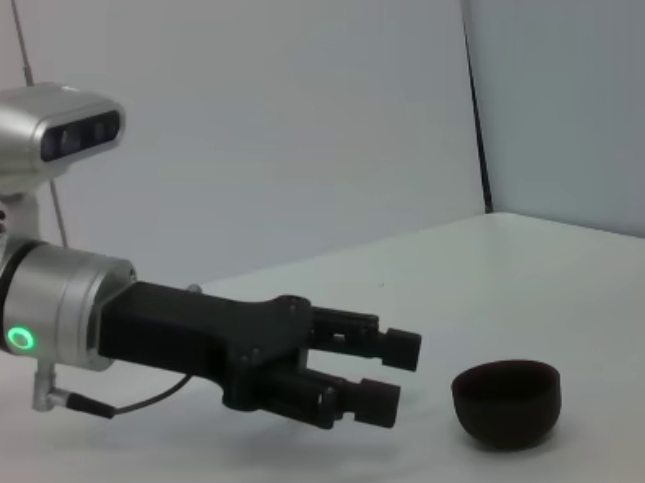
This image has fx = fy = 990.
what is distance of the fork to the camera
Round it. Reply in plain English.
I can't spot any fork.
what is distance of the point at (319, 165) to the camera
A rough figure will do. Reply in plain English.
The depth is 915 mm.
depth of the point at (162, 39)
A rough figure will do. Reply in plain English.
It's about 843 mm away.
